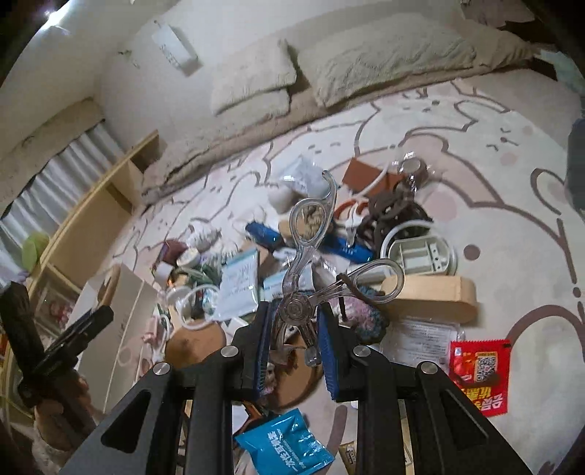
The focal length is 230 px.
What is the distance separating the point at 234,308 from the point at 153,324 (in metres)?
0.21

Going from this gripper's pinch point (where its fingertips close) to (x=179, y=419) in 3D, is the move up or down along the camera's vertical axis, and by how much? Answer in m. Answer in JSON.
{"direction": "down", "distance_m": 0.019}

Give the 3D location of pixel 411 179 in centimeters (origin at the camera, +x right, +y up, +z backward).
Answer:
(15.5, 9.6, -26.2)

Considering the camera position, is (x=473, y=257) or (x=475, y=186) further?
(x=475, y=186)

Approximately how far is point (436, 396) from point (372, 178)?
0.29 meters

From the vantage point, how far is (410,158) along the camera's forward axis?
0.937 ft

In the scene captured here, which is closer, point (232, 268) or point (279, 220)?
point (232, 268)

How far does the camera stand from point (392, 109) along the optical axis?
0.46 meters

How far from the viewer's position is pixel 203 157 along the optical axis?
0.78 metres

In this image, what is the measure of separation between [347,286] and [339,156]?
0.37 metres

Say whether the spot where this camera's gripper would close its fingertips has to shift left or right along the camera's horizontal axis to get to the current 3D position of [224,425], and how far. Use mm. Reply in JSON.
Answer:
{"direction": "left", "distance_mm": 20}

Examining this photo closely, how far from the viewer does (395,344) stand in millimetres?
162

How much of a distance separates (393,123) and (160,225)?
791mm

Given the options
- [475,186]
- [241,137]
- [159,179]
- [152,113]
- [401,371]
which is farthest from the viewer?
[152,113]

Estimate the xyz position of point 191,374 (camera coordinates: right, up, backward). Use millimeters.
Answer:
(-36, -43, -65)

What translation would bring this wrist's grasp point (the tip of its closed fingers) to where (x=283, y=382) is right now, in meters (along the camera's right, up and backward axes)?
(-0.011, -0.084, -0.055)

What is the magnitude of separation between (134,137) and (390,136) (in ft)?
5.07

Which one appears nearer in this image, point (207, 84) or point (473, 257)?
point (473, 257)

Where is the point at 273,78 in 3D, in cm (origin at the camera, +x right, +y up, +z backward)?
(-8.3, 67.3, -68.4)

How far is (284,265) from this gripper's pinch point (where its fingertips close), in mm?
162

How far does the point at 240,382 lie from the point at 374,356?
4.9 cm

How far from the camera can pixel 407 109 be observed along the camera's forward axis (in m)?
0.42

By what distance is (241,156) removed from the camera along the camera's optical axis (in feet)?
2.34

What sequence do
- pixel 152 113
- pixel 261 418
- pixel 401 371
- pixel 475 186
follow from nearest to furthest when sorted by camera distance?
pixel 401 371
pixel 261 418
pixel 475 186
pixel 152 113

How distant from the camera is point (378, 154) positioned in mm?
366

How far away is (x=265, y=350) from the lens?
0.08m

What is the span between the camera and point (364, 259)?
0.805 ft
